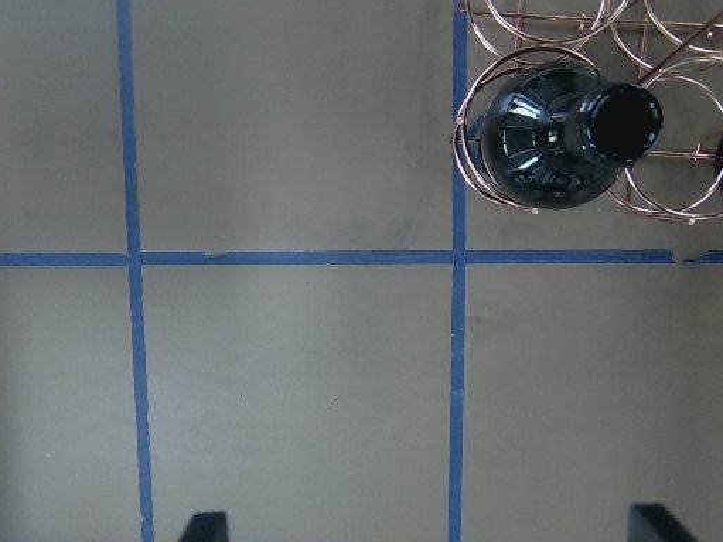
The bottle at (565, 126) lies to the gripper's right.
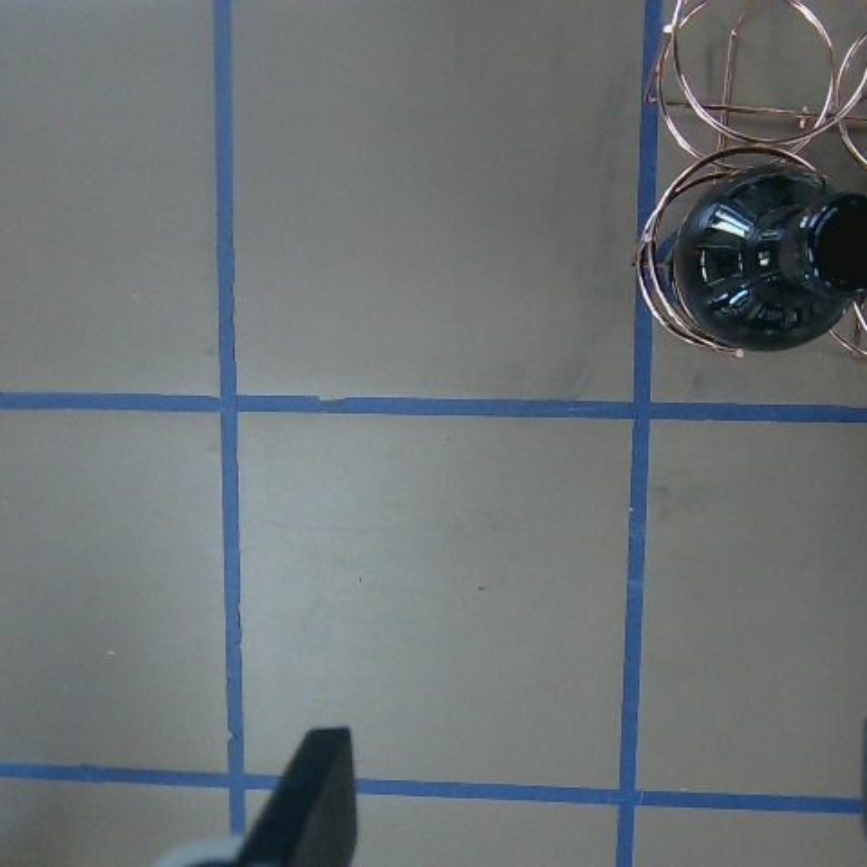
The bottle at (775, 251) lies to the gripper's right.
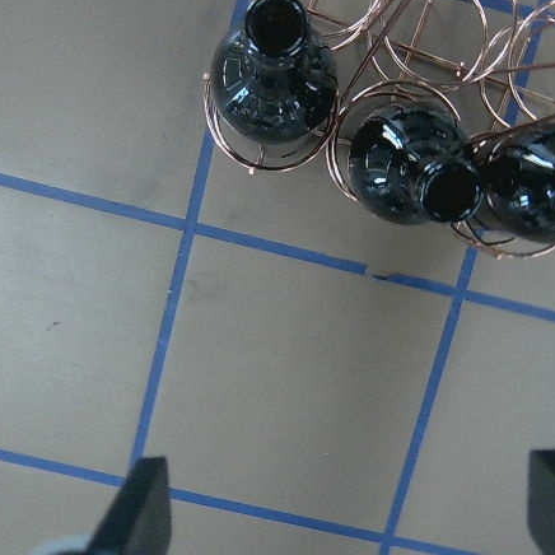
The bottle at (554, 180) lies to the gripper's right.
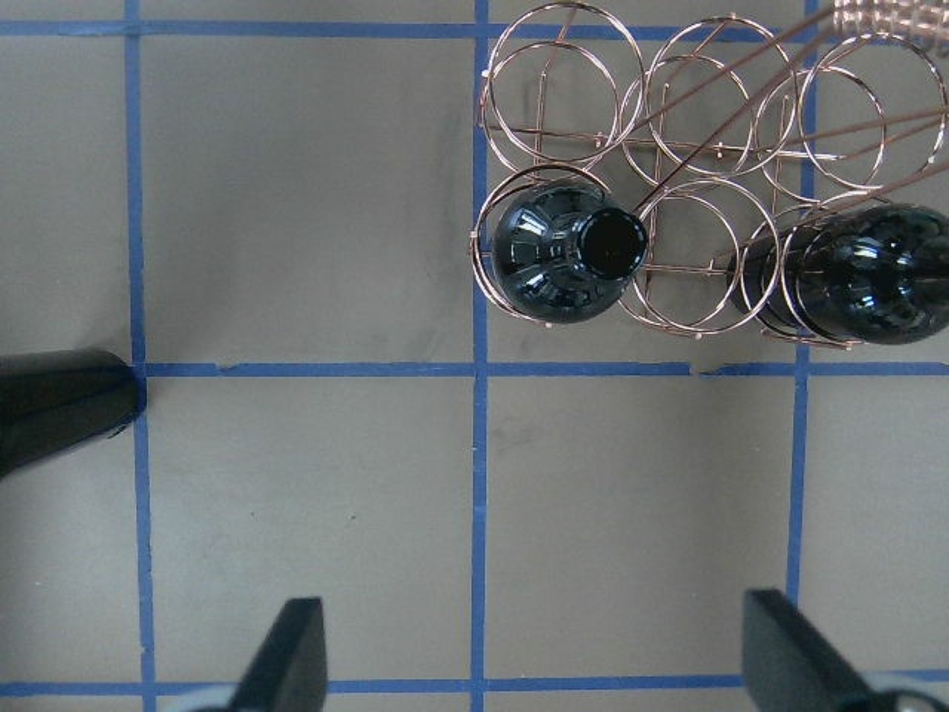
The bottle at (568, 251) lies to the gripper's right.
